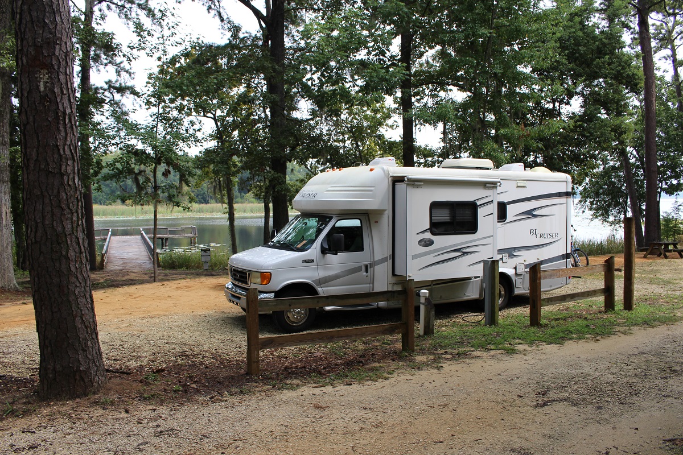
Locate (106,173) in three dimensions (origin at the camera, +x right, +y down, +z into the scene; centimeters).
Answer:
(-659, -151, 1454)

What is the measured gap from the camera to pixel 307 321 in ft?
27.4

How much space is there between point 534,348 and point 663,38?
110 ft

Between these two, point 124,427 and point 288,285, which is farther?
point 288,285

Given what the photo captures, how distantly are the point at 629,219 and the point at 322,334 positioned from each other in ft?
20.6

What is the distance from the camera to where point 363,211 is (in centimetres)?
874

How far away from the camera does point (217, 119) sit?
62.1 feet

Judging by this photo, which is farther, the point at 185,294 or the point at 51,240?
the point at 185,294

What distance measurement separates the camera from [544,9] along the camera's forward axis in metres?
18.0

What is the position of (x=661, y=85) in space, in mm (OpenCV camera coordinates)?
(19152, -8529, 31062)

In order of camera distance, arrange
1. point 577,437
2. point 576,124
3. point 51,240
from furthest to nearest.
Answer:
point 576,124 > point 51,240 > point 577,437

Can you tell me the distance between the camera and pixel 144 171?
14.9 meters

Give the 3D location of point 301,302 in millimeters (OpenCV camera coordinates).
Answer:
(-459, 868, 6020)

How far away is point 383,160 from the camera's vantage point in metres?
9.03

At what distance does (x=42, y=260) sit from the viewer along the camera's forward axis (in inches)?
189

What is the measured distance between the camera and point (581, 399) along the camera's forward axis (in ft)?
15.9

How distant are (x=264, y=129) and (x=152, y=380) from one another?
570 inches

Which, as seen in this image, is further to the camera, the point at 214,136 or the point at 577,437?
the point at 214,136

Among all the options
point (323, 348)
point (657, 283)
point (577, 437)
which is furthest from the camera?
point (657, 283)

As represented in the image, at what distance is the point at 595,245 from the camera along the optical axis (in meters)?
23.3

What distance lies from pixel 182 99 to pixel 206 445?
1354 cm

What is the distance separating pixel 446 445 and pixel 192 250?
75.2 feet

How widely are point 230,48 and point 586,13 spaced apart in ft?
51.3
